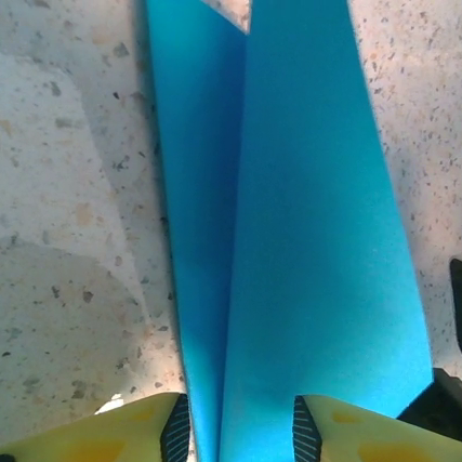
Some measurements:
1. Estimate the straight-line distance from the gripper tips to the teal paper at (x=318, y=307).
0.030 metres
